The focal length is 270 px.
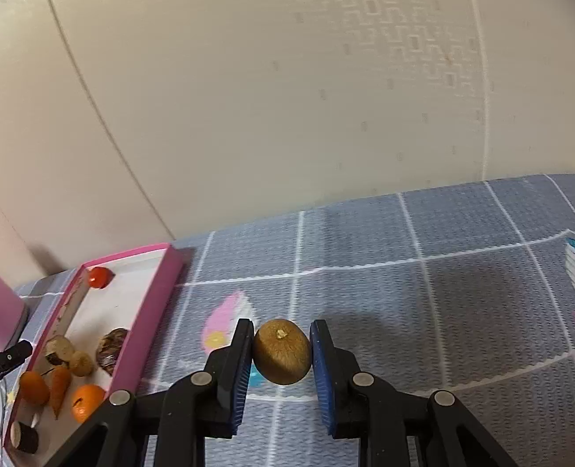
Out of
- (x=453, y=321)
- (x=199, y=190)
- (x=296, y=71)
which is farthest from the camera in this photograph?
(x=199, y=190)

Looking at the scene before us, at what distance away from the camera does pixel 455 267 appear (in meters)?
0.177

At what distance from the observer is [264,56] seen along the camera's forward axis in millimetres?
196

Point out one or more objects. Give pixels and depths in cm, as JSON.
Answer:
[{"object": "grey checked table", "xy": [459, 301], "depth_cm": 15.6}, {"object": "kiwi", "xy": [282, 352], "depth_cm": 10.0}]

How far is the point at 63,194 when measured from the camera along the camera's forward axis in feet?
0.967

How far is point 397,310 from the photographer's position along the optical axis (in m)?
0.168

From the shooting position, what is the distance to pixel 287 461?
11.2 cm

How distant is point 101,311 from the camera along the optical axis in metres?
0.259

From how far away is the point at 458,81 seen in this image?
18.7 cm

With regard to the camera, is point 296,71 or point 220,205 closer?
point 296,71

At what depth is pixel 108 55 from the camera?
0.184m

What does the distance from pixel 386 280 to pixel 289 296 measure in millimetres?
75

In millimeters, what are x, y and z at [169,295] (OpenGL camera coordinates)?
(-116, -59, -244)

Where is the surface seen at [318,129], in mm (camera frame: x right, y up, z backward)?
(28, 97, -238)

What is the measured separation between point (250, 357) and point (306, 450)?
7.5 centimetres

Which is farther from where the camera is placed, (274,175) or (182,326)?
(274,175)

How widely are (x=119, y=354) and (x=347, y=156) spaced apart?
0.896 feet

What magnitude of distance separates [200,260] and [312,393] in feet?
0.601
